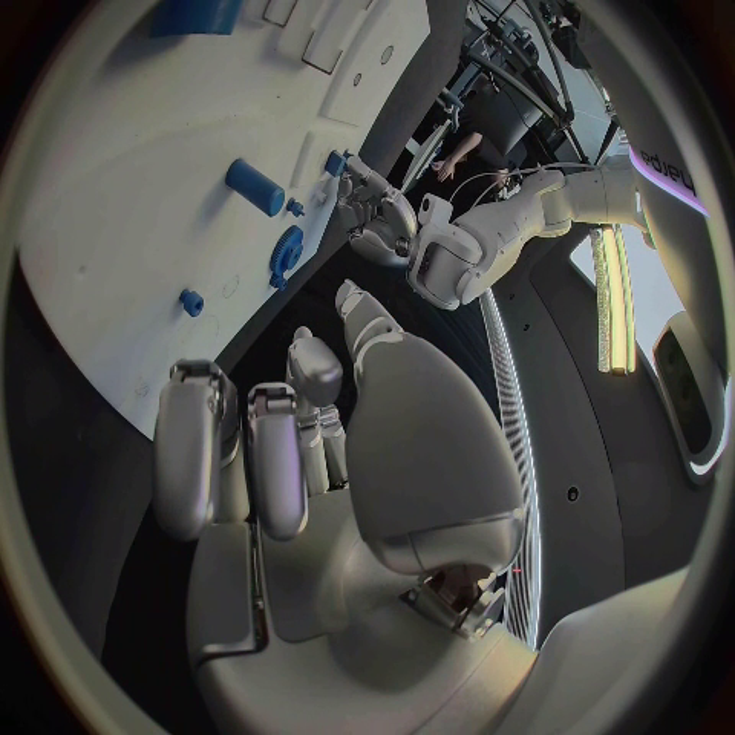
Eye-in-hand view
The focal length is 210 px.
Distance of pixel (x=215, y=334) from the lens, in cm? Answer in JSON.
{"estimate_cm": 19.8}

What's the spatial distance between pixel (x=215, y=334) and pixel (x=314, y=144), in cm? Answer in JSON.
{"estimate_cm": 19.4}

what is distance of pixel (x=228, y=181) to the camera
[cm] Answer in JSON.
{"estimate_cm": 9.0}

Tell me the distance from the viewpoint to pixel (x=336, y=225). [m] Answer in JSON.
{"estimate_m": 0.461}

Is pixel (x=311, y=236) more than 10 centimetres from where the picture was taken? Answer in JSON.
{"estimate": true}

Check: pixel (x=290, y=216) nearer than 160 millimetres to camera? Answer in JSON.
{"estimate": false}

